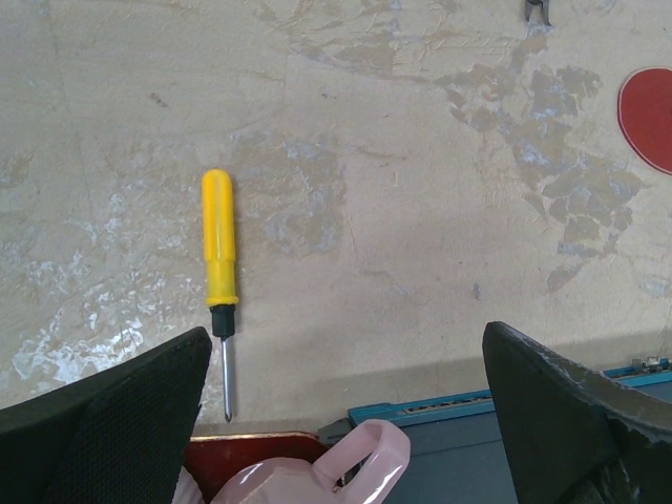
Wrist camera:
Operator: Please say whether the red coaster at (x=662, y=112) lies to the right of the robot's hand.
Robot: yes
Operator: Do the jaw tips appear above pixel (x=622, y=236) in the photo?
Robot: no
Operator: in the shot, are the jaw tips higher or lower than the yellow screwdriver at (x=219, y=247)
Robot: lower
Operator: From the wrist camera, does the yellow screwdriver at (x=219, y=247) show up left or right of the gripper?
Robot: left
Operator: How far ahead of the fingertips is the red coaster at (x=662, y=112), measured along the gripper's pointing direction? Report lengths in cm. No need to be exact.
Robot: 24 centimetres
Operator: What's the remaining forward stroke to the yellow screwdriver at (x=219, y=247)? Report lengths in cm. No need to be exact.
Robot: 10 centimetres
